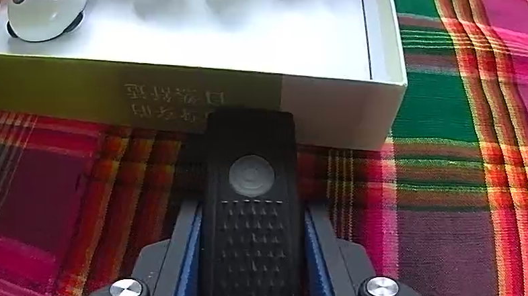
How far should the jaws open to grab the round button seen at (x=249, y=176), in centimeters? Approximately 1.3 cm
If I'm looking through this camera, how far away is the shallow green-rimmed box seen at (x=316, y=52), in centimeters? Approximately 17.5 cm
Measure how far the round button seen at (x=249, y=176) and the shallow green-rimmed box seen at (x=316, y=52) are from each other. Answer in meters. Approximately 0.078 m
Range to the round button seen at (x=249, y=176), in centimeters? Approximately 11.6 cm
